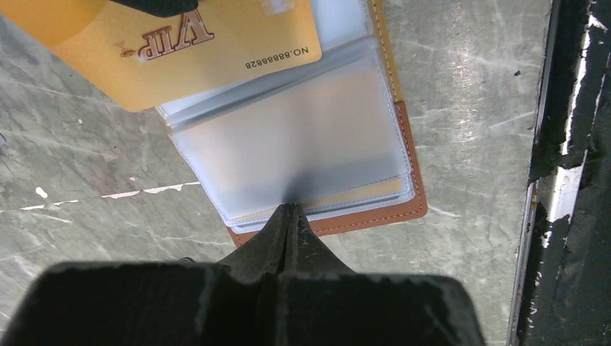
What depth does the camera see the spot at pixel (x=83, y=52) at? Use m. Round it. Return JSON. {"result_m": 0.10}
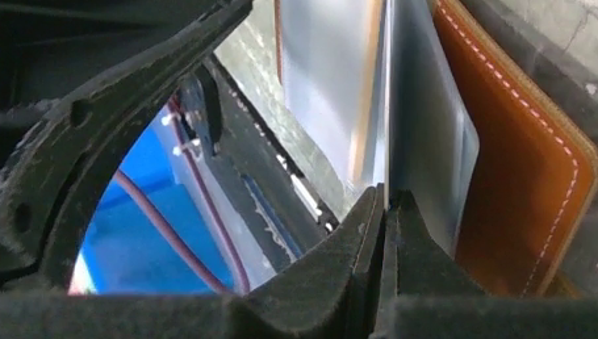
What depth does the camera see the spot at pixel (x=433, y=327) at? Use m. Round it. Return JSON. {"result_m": 0.03}
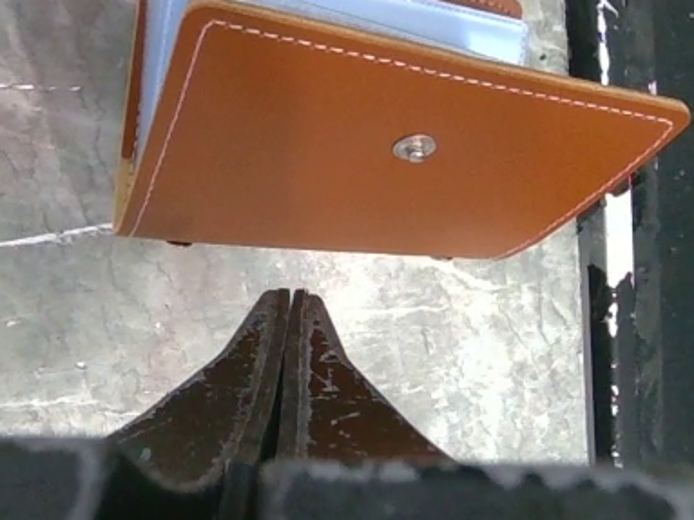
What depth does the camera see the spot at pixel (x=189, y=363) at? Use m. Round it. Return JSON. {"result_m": 0.21}
